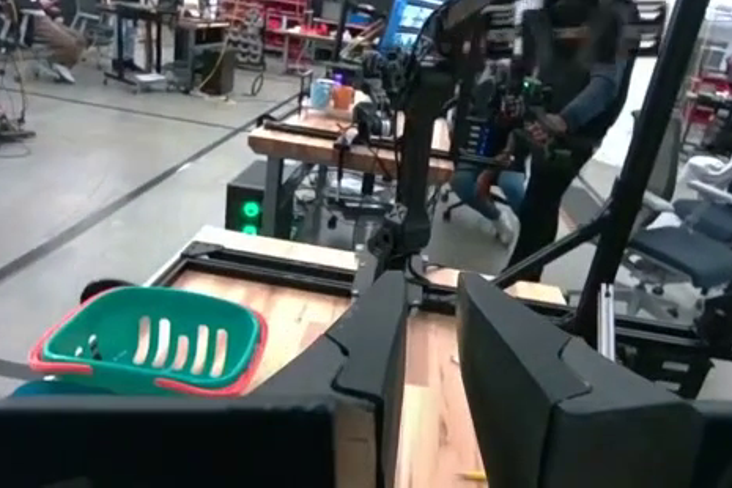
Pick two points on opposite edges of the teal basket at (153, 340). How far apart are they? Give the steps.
Actual span ≈ 24.4 cm
Edge pixels: (42, 338), (265, 343)
Apparent span = sqrt((265 - 42)^2 + (343 - 338)^2) = 223 px
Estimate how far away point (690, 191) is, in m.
3.021
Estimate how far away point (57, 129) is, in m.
4.179
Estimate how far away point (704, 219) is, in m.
2.644
